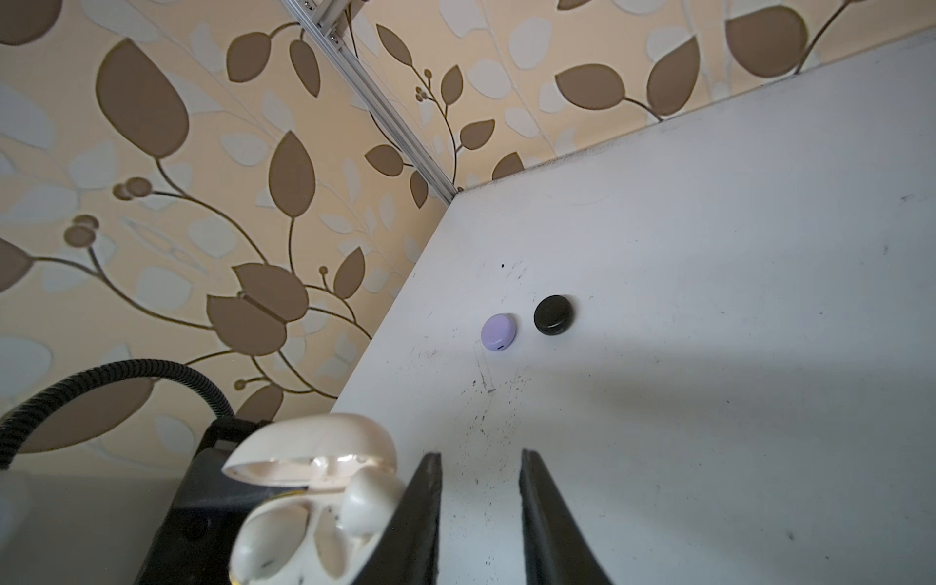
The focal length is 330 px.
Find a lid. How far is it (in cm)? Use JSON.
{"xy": [303, 452], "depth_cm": 9.3}
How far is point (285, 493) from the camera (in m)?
0.10
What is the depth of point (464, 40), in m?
0.57
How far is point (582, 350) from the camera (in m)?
0.36
